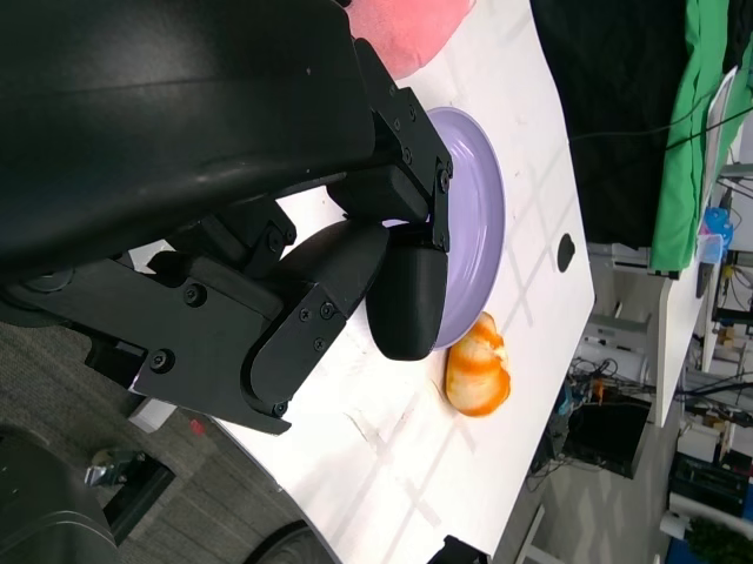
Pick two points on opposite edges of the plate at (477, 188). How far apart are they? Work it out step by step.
Actual size ~ 20.1 cm
Edges: (464, 113), (471, 327)
Size in pixels = sqrt((471 - 464)**2 + (327 - 113)**2) = 214 px
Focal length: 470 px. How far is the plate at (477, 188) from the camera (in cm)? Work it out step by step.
Depth = focal length * actual size / size in pixels = 470 * 20.1 / 214 = 44.1 cm
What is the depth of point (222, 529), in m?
1.171
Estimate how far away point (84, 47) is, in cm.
5.5
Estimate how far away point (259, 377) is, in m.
0.095
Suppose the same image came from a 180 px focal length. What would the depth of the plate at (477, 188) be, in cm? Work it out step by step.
Depth = focal length * actual size / size in pixels = 180 * 20.1 / 214 = 16.9 cm
